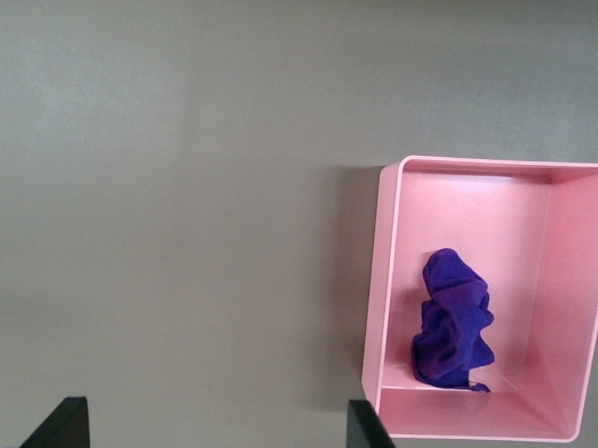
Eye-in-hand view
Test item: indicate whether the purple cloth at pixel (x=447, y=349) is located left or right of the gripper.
right

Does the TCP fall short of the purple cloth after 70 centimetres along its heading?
no

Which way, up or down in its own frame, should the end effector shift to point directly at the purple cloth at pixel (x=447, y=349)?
down

